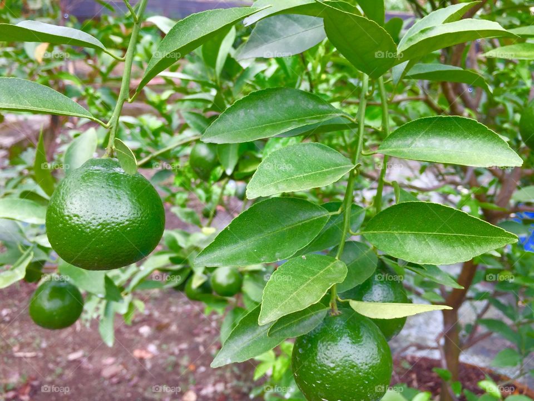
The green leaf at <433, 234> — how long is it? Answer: Best guess, 2.5 in.
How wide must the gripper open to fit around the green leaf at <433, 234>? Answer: I'd put it at 1.0 in.
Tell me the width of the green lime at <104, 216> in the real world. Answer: Close to 2.1 in.
